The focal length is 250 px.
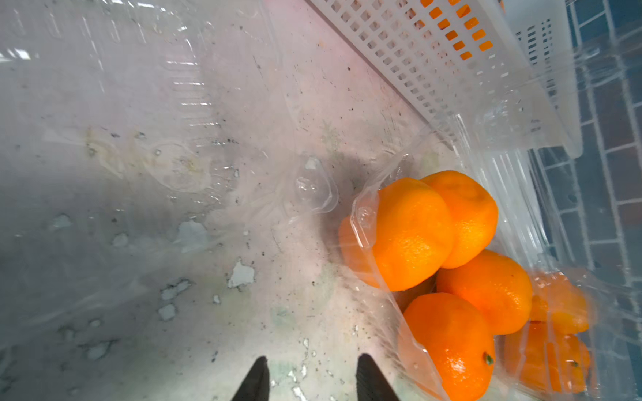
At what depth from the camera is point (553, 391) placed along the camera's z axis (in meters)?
0.266

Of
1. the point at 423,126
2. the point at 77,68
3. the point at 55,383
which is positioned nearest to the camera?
the point at 55,383

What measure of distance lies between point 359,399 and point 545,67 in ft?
1.367

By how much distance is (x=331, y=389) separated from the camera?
16.7 cm

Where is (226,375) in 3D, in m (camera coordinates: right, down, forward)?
(-0.053, 0.093, 0.131)

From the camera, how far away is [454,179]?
7.58 inches

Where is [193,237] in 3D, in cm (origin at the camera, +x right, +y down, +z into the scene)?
(-7.2, 2.0, 13.6)

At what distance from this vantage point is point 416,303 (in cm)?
19.7

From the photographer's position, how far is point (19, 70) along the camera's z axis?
0.110 m

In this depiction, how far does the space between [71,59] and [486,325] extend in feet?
0.969

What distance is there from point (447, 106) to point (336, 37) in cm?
12.9

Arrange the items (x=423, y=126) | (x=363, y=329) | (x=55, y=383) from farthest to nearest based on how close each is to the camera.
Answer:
(x=423, y=126) > (x=363, y=329) > (x=55, y=383)

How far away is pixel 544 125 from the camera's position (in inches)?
9.24

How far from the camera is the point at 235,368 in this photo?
0.135 m

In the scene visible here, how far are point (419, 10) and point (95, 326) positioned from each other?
27.0 centimetres

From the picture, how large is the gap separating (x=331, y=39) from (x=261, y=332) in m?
0.233

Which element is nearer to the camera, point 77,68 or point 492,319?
point 77,68

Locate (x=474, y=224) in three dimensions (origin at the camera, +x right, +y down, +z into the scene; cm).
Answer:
(10.9, 1.7, 17.9)

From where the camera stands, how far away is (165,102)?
14.2 cm

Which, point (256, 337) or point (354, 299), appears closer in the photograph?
point (256, 337)

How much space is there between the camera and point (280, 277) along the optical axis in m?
0.161

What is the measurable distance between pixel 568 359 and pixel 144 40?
462 millimetres

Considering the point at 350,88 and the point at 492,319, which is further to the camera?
the point at 350,88
